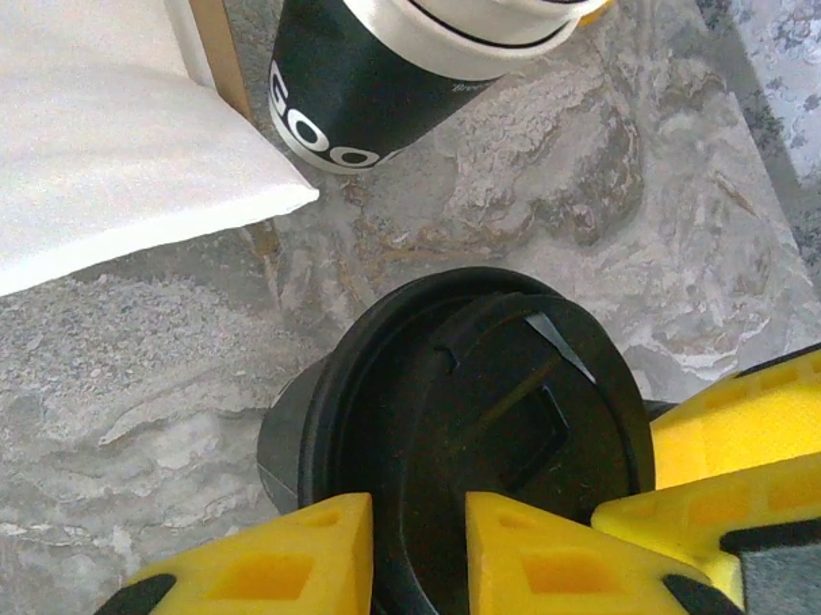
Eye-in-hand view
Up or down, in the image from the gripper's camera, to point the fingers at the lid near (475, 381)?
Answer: Up
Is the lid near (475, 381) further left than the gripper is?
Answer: No
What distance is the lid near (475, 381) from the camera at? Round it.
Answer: Approx. 4 inches
